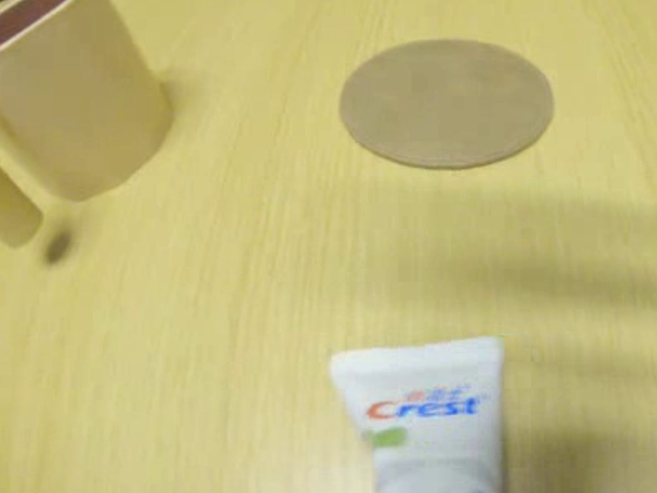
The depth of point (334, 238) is 19.3 centimetres.
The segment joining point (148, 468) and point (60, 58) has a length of 17.2 centimetres.
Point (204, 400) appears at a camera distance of 16.8 centimetres.
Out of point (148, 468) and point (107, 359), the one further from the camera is point (107, 359).
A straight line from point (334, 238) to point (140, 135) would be 11.3 centimetres long.
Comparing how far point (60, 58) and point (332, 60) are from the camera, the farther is point (332, 60).
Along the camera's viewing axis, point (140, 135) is 23.1 centimetres out.
